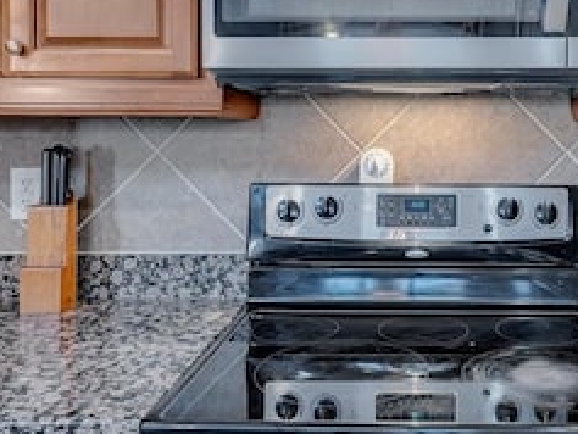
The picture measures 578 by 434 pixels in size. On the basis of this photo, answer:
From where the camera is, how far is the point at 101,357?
1.46 metres

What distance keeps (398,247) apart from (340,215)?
0.14 meters

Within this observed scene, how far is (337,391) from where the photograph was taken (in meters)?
1.29

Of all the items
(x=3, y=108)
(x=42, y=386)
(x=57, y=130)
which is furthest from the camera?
(x=57, y=130)

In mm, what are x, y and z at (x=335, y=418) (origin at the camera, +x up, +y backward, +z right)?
(-271, -1175, 67)

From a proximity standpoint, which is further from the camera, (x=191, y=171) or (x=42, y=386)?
(x=191, y=171)

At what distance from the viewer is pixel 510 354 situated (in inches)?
57.2

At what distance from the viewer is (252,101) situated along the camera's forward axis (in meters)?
1.74

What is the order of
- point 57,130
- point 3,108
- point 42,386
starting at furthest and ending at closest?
point 57,130, point 3,108, point 42,386

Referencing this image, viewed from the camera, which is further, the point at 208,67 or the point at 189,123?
the point at 189,123

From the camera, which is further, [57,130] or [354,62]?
[57,130]

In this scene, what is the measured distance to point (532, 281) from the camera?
170 centimetres

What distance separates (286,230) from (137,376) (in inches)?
20.8

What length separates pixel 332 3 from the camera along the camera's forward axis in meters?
1.41

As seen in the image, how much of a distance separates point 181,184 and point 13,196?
0.37 meters

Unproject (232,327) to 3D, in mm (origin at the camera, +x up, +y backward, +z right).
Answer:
(-205, -1646, -99)

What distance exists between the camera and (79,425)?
3.87 feet

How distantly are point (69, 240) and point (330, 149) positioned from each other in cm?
56

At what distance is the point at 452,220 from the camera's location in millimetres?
1709

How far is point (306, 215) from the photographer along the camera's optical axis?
5.78 ft

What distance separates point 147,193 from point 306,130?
1.21 feet

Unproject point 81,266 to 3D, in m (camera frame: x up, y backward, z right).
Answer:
(-0.10, -1.90, -0.43)

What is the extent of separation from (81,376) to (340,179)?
0.70 meters
